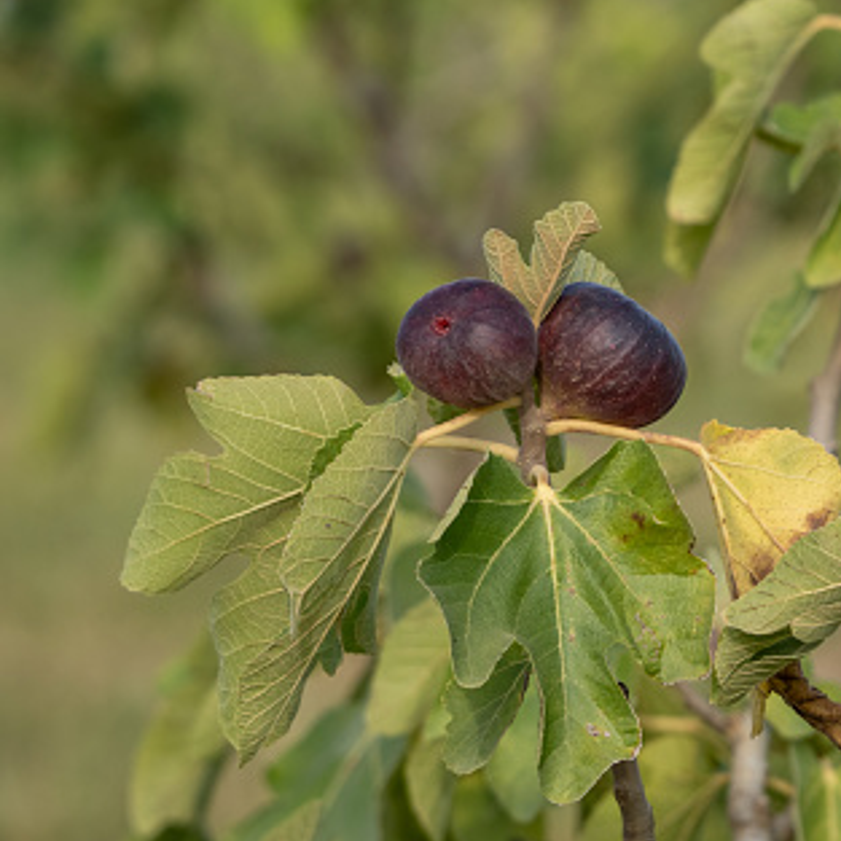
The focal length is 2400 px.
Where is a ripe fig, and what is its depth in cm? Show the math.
Pixel: (608, 358)
Endpoints: (546, 318), (673, 404)
Span in the image = sqrt((673 - 546)^2 + (404 - 318)^2) = 153 px
Real span ≈ 4.3 cm
Distance = focal length * real span / span in the image = 2400 * 4.3 / 153 = 67.5 cm
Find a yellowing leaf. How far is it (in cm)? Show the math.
Pixel: (767, 493)
Endpoints: (759, 581), (775, 431)
Span in the image = sqrt((775 - 759)^2 + (581 - 431)^2) = 151 px
Real span ≈ 4.4 cm
Distance = focal length * real span / span in the image = 2400 * 4.4 / 151 = 69.9 cm
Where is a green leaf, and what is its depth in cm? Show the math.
Pixel: (323, 570)
Endpoints: (240, 756), (407, 399)
Span in the image = sqrt((407 - 240)^2 + (756 - 399)^2) = 394 px
Real span ≈ 10.9 cm
Distance = focal length * real span / span in the image = 2400 * 10.9 / 394 = 66.4 cm
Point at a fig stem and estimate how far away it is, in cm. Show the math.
Pixel: (530, 436)
Endpoints: (530, 385), (530, 484)
Span in the image = 484 - 385 = 99 px
Real span ≈ 2.9 cm
Distance = focal length * real span / span in the image = 2400 * 2.9 / 99 = 70.3 cm
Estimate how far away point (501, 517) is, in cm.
68.2
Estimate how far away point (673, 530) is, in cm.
68.2
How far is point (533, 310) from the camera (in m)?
0.697
